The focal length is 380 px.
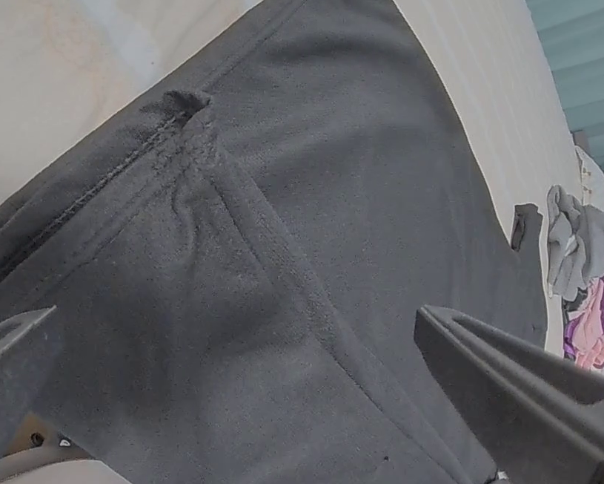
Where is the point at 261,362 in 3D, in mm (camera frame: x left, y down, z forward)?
(16, 52, 167)

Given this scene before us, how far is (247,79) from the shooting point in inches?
6.18

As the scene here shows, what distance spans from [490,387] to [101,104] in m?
0.14

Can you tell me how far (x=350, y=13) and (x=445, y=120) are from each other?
137 millimetres

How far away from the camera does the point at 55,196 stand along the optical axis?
10.1 centimetres

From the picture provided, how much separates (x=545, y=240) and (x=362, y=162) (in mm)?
589

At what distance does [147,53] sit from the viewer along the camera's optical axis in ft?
0.41

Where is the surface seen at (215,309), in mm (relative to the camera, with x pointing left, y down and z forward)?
(33, 27, 149)

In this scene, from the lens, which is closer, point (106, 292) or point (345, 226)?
point (106, 292)

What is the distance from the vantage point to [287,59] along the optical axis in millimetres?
174

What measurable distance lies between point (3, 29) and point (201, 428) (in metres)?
0.17

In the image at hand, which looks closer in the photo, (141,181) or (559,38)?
(141,181)

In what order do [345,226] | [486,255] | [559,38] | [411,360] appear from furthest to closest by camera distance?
[559,38]
[486,255]
[411,360]
[345,226]

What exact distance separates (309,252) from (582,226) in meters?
0.73

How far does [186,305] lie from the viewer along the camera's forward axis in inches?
5.56

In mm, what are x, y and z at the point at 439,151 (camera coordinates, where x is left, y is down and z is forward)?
(-110, -67, 295)

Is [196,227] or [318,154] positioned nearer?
[196,227]

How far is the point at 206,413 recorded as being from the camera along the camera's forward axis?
15.5 cm

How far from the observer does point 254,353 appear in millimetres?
165

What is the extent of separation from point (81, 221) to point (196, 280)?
48mm

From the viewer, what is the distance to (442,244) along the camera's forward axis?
0.961 ft

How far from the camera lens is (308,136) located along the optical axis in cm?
18.3

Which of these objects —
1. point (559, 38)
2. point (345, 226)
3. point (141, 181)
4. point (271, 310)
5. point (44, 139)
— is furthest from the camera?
point (559, 38)
